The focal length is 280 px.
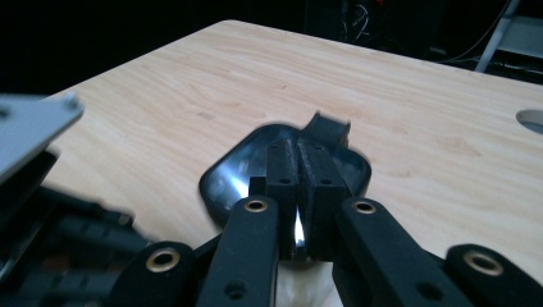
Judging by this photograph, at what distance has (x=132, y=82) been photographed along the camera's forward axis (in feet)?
1.36

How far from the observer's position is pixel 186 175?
268mm

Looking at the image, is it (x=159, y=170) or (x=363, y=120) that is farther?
(x=363, y=120)

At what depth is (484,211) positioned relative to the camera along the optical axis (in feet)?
0.72

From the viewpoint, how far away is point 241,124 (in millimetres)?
323

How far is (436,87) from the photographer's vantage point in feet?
1.15

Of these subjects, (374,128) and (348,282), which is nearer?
(348,282)

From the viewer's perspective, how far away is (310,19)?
1550mm

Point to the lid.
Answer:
[231, 173]

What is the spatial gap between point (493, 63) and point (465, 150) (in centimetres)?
180.2

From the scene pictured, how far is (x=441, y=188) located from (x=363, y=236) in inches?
8.58

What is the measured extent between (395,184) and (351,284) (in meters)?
0.20

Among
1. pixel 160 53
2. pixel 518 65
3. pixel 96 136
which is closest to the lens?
pixel 96 136

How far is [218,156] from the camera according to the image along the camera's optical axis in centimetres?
28.6

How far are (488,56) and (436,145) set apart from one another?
1414mm

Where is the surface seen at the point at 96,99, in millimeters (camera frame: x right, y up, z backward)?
(-243, 75, -385)

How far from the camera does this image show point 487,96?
33.1cm

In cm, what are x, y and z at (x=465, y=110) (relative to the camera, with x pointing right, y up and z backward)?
(22.1, 4.8, -31.4)
